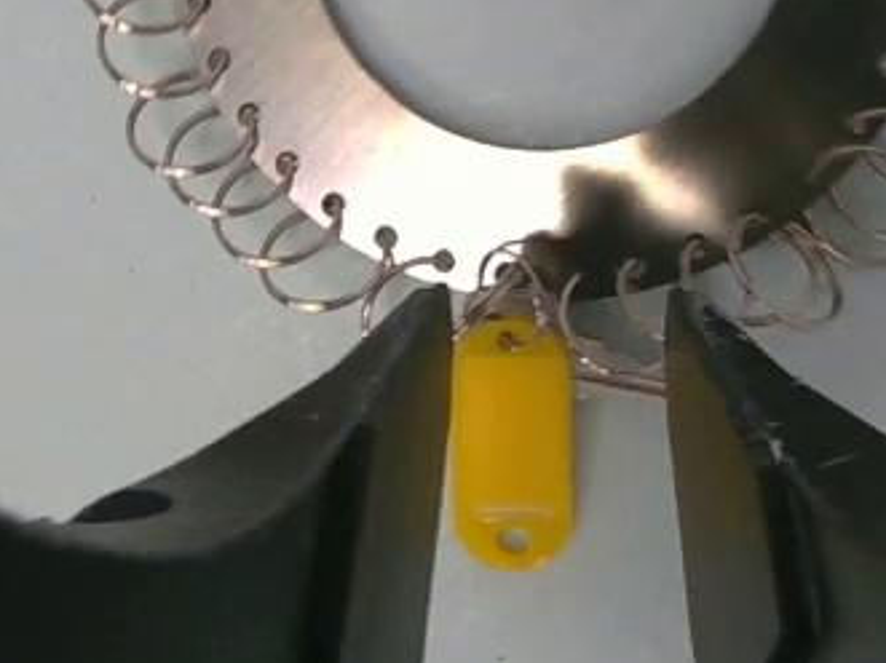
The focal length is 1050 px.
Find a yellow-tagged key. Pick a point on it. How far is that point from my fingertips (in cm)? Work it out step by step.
Where the fingertips would meet: pixel (557, 311), depth ~ 14.9 cm
Yellow-tagged key: pixel (509, 367), depth ~ 18.6 cm
Forward = object depth - fingertip depth = 18.6 - 14.9 = 3.7 cm
Right of the fingertips ~ -0.9 cm
Down from the fingertips ~ 1.4 cm
Total distance = sqrt(forward**2 + right**2 + down**2) = sqrt(3.7**2 + (-0.9)**2 + 1.4**2) = 4.1 cm
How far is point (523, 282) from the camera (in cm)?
19.1
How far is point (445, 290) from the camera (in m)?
0.154
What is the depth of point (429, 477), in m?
0.124
